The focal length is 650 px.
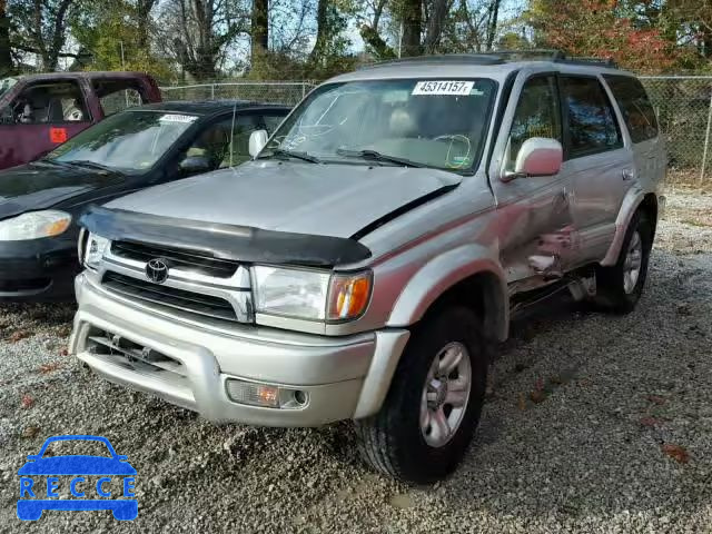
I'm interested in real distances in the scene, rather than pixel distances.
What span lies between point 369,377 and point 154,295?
105cm

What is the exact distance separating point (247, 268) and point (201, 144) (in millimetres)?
3462

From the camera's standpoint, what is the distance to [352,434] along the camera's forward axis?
3445 millimetres

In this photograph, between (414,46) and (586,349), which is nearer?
(586,349)

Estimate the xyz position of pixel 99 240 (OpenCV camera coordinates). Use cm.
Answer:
(-126, -13, 319)

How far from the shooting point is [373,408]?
2.62 m

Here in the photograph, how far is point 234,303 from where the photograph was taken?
8.56 feet

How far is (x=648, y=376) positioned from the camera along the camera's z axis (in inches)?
167

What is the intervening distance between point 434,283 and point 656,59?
15.0m

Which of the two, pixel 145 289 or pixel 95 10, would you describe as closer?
pixel 145 289

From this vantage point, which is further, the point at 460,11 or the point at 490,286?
the point at 460,11

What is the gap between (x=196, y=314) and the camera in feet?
8.98

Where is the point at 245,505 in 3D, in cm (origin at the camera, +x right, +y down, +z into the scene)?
(-49, 105, 286)

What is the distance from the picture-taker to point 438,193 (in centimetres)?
312

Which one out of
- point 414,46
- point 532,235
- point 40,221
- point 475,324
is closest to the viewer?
point 475,324

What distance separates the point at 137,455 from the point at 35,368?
4.69 feet

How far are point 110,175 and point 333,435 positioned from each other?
3133 mm

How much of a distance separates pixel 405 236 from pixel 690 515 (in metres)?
1.75

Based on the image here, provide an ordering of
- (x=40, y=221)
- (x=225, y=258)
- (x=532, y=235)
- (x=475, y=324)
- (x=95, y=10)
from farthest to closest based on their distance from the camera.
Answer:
(x=95, y=10) → (x=40, y=221) → (x=532, y=235) → (x=475, y=324) → (x=225, y=258)

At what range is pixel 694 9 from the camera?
48.0 ft

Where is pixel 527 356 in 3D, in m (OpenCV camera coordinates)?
(1.21, 0.63, 4.57)

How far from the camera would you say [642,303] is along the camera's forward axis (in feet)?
18.9

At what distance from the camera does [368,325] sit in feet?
8.46
